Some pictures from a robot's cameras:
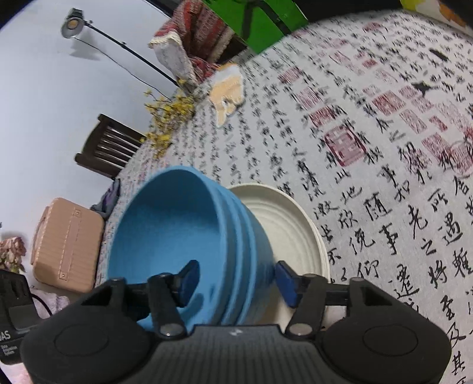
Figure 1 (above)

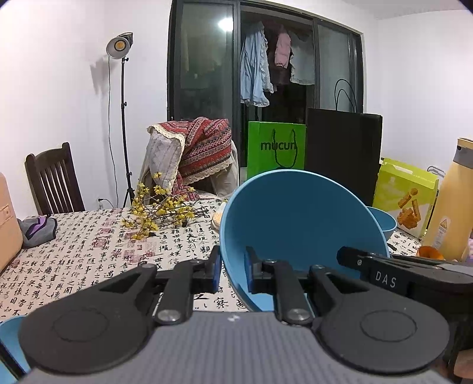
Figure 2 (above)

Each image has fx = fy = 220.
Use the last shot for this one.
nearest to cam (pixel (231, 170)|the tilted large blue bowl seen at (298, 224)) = the tilted large blue bowl seen at (298, 224)
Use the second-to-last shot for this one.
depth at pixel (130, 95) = 145.0 cm
